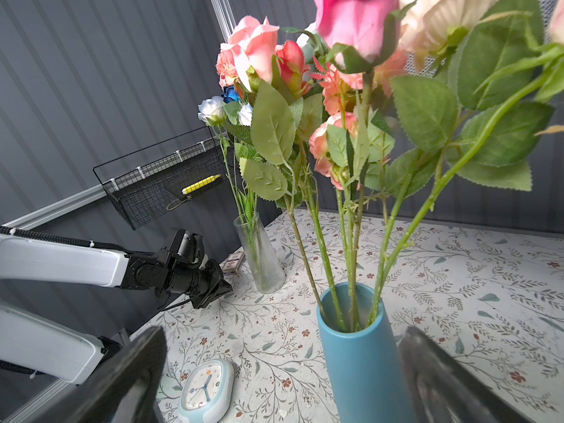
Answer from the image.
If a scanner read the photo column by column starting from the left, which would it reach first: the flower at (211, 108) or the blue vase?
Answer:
the flower
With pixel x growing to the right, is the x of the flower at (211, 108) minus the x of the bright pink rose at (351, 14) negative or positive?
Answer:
negative
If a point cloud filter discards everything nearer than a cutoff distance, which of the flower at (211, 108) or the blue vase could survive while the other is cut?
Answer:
the flower
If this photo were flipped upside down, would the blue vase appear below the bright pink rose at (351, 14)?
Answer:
no
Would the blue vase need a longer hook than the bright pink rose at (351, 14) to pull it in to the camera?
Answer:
yes
